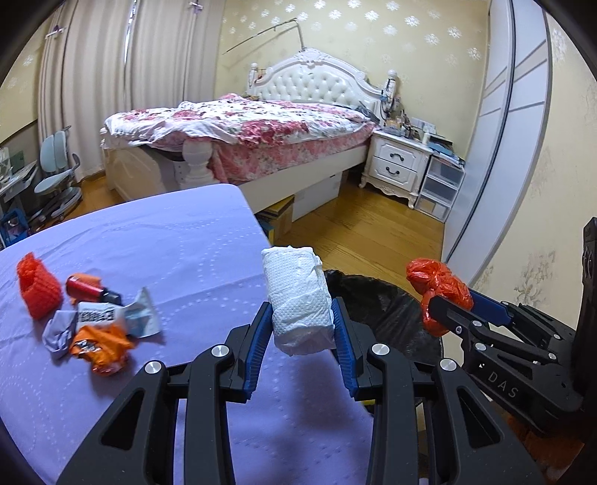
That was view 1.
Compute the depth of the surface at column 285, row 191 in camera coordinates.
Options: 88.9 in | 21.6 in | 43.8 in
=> 43.8 in
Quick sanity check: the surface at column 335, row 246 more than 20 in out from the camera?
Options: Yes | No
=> Yes
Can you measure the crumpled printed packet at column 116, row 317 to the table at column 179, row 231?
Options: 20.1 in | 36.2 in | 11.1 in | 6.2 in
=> 6.2 in
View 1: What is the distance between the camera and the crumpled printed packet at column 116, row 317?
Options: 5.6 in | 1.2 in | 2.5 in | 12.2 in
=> 5.6 in
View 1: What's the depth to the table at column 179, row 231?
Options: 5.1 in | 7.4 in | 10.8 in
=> 10.8 in
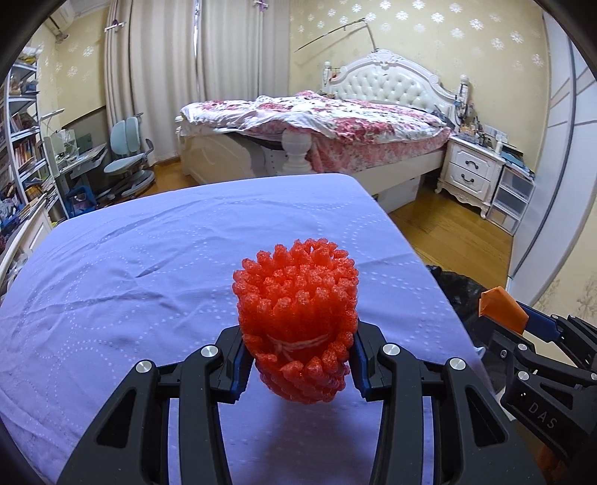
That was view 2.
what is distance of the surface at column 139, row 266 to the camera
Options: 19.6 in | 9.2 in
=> 9.2 in
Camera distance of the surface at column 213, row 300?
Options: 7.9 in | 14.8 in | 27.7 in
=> 7.9 in
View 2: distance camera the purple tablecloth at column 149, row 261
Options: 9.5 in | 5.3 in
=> 9.5 in
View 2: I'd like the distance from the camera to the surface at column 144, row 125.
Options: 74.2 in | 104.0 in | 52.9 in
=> 74.2 in
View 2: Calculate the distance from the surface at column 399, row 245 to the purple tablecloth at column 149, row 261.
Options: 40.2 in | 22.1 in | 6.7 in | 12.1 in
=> 12.1 in
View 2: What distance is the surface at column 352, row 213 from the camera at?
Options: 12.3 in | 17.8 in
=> 12.3 in
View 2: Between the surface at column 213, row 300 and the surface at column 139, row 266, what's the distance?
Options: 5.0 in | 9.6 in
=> 5.0 in
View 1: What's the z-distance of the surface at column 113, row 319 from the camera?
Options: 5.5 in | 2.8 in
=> 5.5 in
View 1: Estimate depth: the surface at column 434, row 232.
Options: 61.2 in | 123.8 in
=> 61.2 in
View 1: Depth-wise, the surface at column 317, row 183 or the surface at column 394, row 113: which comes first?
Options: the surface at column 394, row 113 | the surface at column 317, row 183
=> the surface at column 317, row 183
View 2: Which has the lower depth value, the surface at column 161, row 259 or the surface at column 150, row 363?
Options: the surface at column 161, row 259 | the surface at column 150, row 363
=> the surface at column 150, row 363
